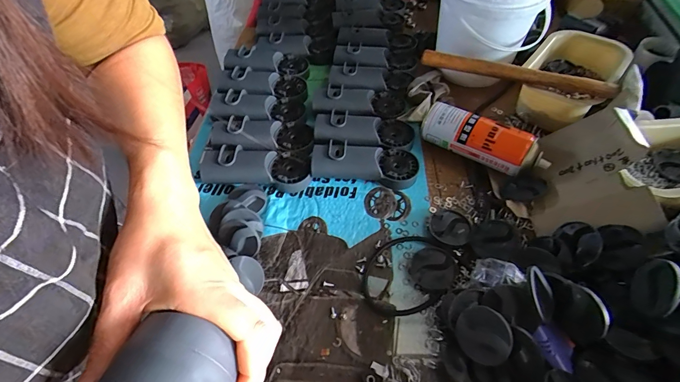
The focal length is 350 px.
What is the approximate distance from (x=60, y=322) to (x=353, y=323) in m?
0.304

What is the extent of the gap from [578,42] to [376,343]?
2.102 ft

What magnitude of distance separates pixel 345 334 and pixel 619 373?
27.3cm

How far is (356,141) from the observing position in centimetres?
56.3

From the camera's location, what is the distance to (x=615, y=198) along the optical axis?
440mm

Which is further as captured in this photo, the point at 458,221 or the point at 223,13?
the point at 223,13

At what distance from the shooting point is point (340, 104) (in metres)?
0.608

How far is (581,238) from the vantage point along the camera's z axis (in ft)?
1.410

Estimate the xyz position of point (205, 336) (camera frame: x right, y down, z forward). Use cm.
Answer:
(-7.1, 7.7, 18.7)

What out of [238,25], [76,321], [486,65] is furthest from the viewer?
[238,25]

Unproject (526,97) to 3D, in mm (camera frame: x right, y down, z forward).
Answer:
(309, -155, 583)

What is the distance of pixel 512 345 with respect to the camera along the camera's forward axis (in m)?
0.347

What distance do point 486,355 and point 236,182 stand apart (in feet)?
1.321

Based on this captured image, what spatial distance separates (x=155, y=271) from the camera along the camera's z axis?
0.203m

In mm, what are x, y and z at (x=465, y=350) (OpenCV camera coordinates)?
(134, 171, 376)

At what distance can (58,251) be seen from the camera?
0.163m

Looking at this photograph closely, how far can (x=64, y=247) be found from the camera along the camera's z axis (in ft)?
0.550

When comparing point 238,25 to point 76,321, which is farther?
point 238,25

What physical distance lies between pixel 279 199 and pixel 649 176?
54.6 cm

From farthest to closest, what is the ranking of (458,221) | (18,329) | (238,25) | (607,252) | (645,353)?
(238,25) > (458,221) > (607,252) > (645,353) > (18,329)

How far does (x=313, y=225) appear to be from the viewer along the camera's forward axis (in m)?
0.506

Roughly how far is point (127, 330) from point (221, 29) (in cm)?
123.2
